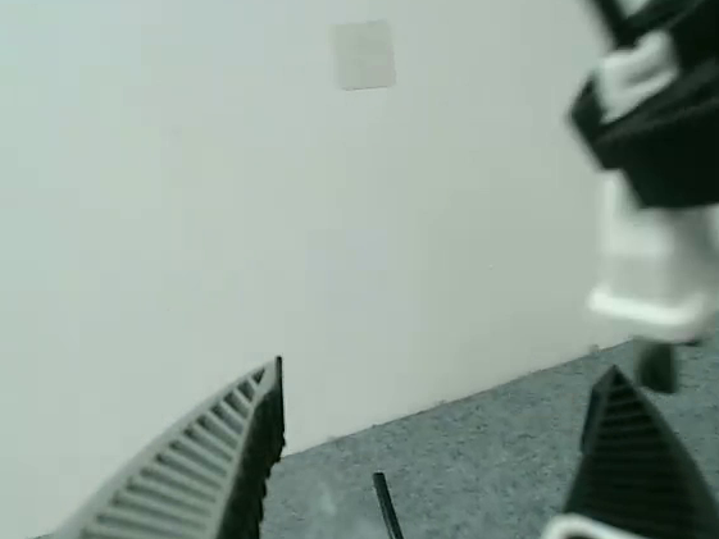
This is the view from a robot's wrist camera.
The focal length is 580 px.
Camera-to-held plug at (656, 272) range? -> 0.127 m.
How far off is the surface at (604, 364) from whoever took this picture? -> 0.624 m.
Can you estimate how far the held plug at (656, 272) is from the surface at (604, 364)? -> 0.543 m.
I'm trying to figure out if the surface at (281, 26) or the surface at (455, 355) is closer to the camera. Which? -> The surface at (281, 26).
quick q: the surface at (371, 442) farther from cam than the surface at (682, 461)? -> Yes.
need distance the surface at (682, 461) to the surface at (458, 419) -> 0.508 m.
